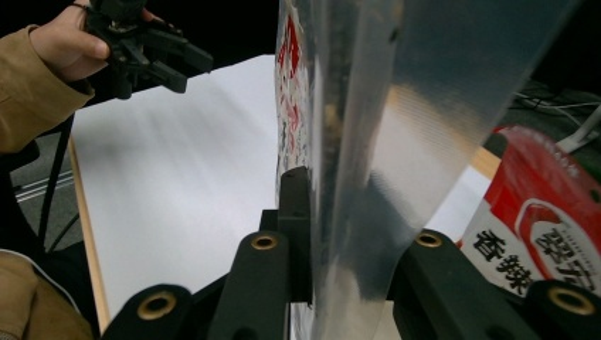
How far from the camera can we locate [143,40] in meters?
0.383

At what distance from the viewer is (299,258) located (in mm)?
78

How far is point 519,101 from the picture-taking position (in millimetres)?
1712

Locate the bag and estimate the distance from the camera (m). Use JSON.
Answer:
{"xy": [396, 106], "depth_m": 0.046}

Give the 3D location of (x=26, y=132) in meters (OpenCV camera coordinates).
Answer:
(-0.373, -0.051, 0.416)

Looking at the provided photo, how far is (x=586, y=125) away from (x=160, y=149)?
1.764 m

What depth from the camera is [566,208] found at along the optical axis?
195mm

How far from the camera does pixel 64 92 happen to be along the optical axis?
0.390 metres

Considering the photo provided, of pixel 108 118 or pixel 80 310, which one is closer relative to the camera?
pixel 80 310

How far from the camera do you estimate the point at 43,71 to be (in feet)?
1.211

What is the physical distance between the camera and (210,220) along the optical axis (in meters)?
0.402

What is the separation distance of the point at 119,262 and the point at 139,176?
13.5 centimetres

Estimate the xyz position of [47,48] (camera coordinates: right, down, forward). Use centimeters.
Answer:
(-29.8, -14.3, 36.0)

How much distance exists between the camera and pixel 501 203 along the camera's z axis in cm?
25.4

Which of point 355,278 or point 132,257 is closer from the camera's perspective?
point 355,278

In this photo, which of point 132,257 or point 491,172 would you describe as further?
point 491,172

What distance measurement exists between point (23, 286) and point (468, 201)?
548 millimetres

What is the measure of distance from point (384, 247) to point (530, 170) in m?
0.215
